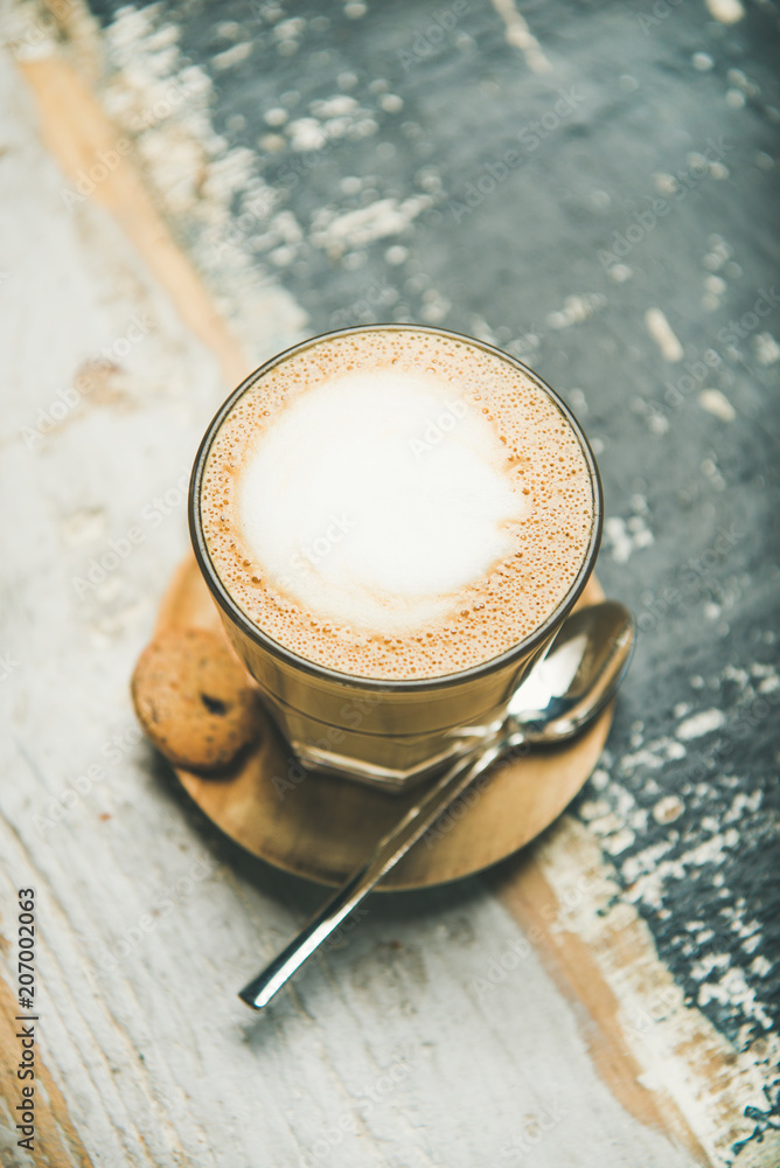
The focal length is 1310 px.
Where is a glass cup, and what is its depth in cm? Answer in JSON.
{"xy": [382, 707], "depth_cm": 28.4}
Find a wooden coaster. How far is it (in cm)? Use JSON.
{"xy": [366, 813], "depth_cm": 32.6}
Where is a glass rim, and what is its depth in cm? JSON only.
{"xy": [348, 676], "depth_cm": 27.0}
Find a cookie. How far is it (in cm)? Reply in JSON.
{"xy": [195, 699], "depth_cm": 32.8}
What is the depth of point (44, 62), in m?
0.42
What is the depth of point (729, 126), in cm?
42.3
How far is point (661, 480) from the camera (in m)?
0.38
